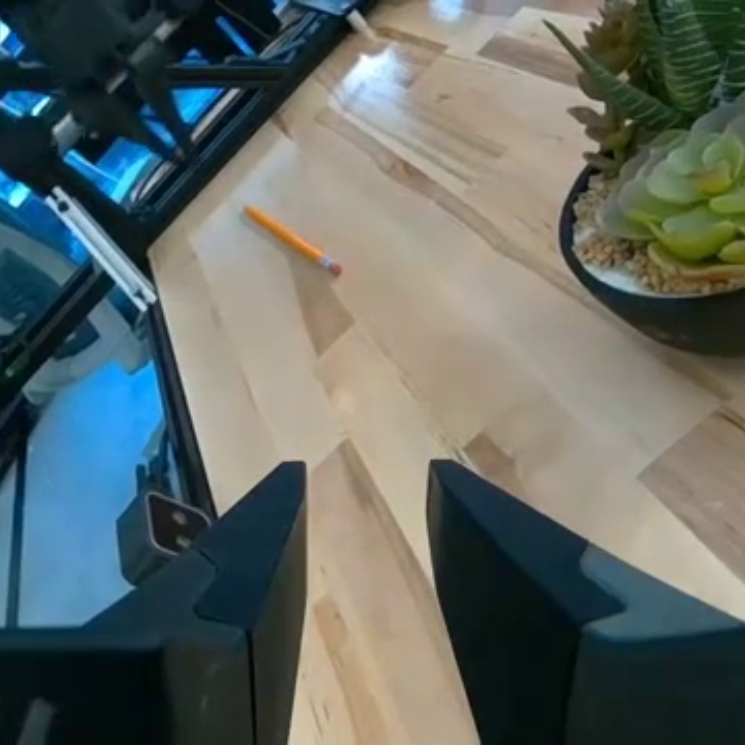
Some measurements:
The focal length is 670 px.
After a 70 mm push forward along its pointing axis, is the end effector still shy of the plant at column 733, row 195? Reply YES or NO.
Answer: YES
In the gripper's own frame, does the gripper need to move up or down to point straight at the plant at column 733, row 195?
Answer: up
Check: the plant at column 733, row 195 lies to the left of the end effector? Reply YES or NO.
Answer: NO
